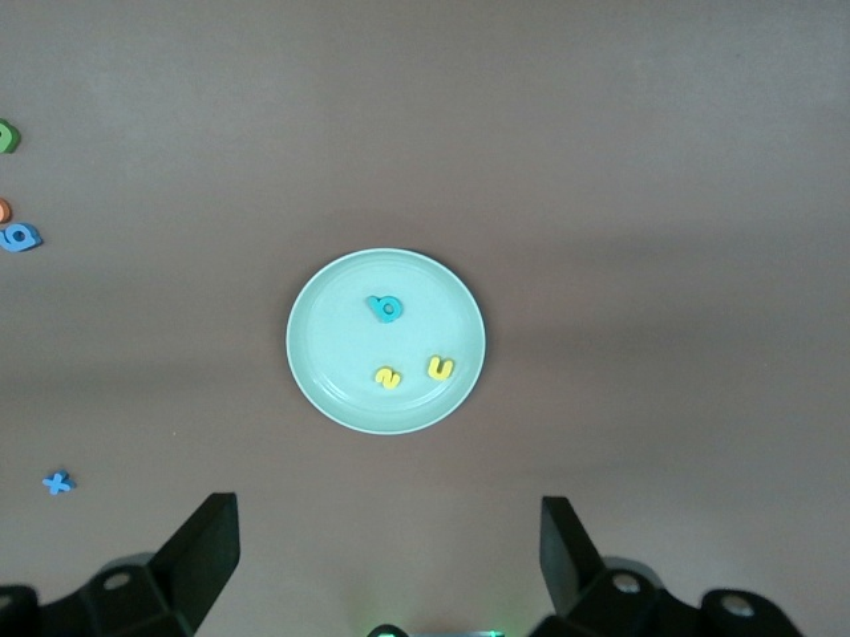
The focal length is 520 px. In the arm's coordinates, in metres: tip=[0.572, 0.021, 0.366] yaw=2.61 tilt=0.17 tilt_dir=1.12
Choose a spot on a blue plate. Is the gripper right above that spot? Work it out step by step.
Blue plate: at (385, 331)
Going straight down, the gripper lands at: (408, 277)
Gap right in the picture ~ -0.023 m
Gap up in the picture ~ -0.057 m
Picture right, in the arm's axes = (cos(yaw), sin(yaw)) = (cos(2.61), sin(2.61)) = (-0.862, 0.507)
Picture up, in the arm's axes = (-sin(yaw), cos(yaw)) = (-0.507, -0.862)
Move = gap right * picture right + gap up * picture up = -0.023 * (-0.862, 0.507) + (-0.057) * (-0.507, -0.862) = (0.049, 0.037) m
Goal = tip + move = (0.572, 0.021) + (0.049, 0.037) = (0.621, 0.058) m
Length of the move = sqrt(0.049**2 + 0.037**2) = 0.061 m
Lined up (within 0.02 m)? 0.061 >= 0.02, so no
